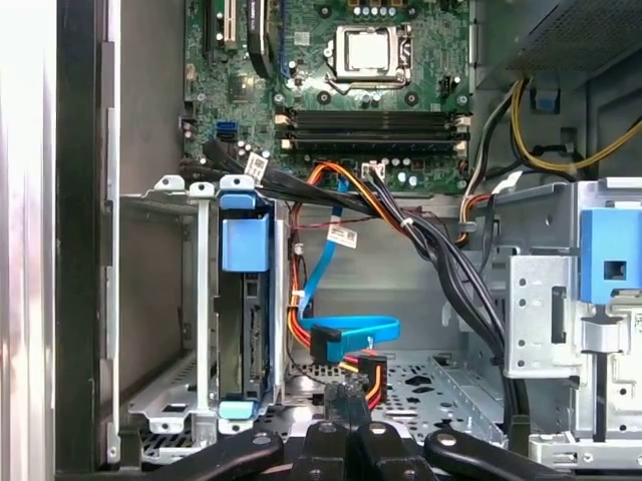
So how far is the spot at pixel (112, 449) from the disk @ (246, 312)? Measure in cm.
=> 9.1 cm
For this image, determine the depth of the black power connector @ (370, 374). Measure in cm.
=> 20.5 cm
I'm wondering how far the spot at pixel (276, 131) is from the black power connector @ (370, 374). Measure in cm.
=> 20.9 cm
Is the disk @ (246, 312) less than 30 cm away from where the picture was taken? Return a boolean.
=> true
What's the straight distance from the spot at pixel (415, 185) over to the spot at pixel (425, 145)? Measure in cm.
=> 3.7 cm
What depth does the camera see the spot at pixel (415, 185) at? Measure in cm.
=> 33.9 cm
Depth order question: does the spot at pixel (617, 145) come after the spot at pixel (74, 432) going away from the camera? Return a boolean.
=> true
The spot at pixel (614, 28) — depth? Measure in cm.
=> 25.2 cm
